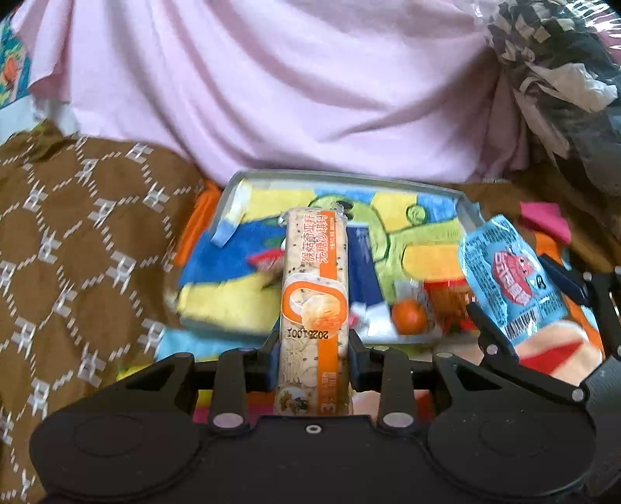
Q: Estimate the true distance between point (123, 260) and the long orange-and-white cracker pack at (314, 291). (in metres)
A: About 0.207 metres, straight-line.
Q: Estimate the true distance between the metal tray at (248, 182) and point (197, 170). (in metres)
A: About 0.077 metres, straight-line.
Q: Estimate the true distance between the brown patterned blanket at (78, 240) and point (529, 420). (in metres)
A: About 0.340 metres, straight-line.
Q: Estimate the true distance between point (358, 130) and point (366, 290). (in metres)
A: About 0.264 metres, straight-line.
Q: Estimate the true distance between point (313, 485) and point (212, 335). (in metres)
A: About 0.232 metres, straight-line.
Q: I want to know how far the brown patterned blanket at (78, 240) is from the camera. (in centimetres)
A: Approximately 22.0 centimetres.
